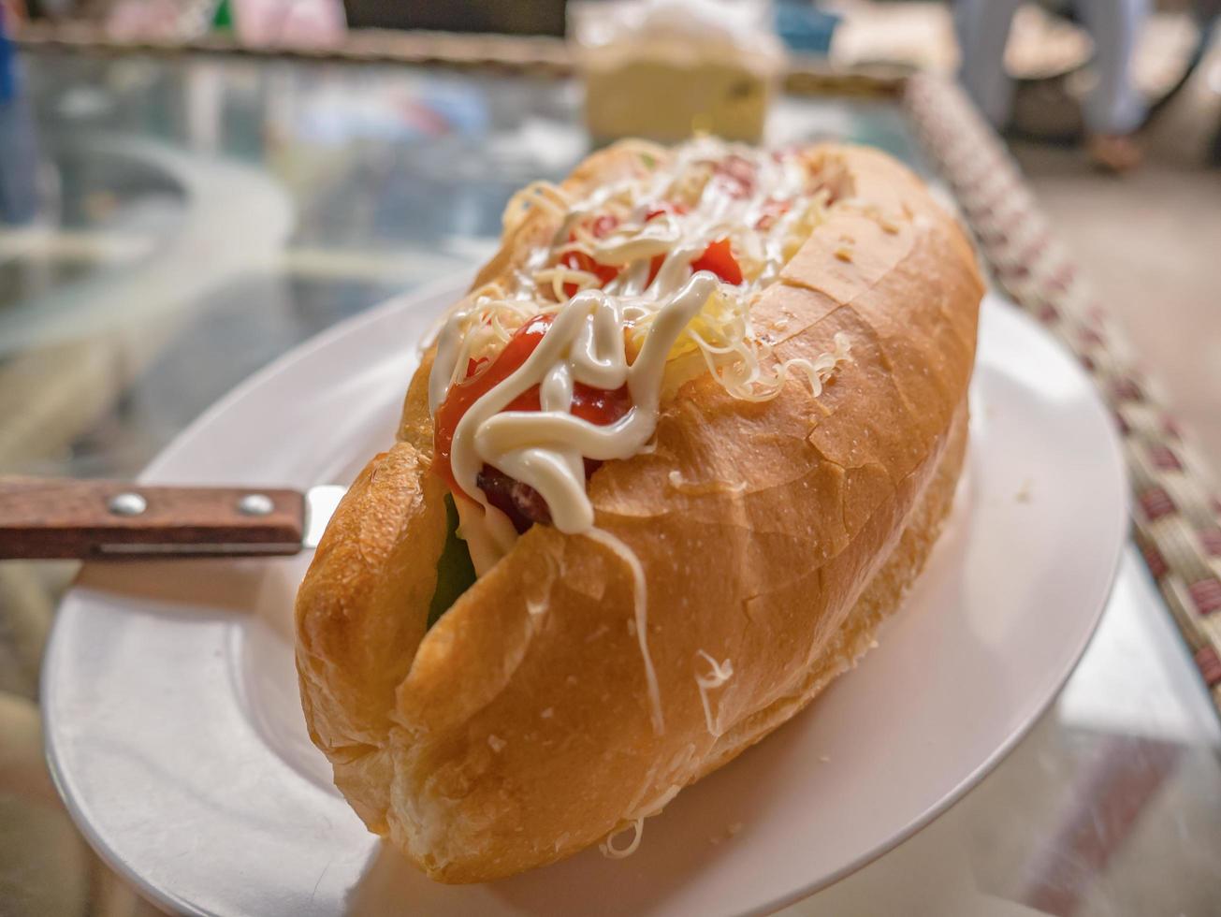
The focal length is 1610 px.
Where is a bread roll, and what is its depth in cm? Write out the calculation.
Location: (700, 536)
Edges: (358, 811), (975, 280)
Size in the image = √((975 − 358)² + (811 − 280)²) = 814 px
Actual size ≈ 13.5 cm
Depth = focal length × actual size ÷ size in the image = 1610 × 13.5 ÷ 814 = 26.7 cm
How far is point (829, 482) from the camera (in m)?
0.287
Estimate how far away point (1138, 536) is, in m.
0.351
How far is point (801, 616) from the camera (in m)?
0.281
